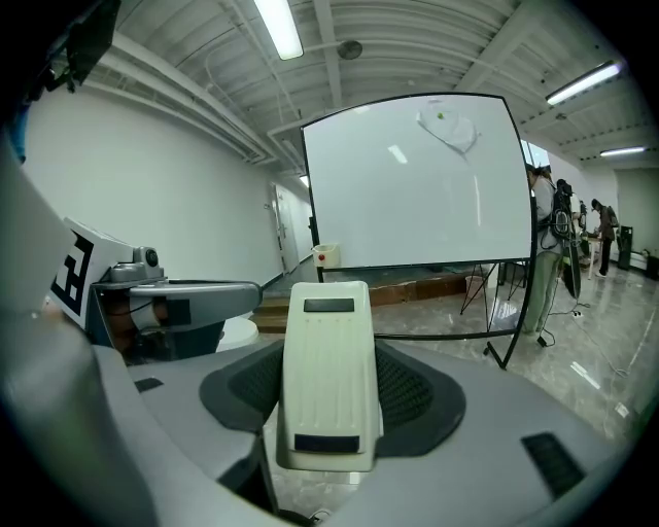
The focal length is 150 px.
> Say how far the cream eraser near (x=330, y=370) is from the point at (x=450, y=192). Use inches.
Roughly 34.1 inches in a straight line.
> Which is the more faraway one, the point at (x=411, y=243) or the cream eraser near (x=330, y=370)?
The point at (x=411, y=243) is more distant.
> Roughly how far is the point at (x=423, y=284) from the whiteboard near (x=412, y=185) in the actual scene in inches?
roughly 66.8 inches
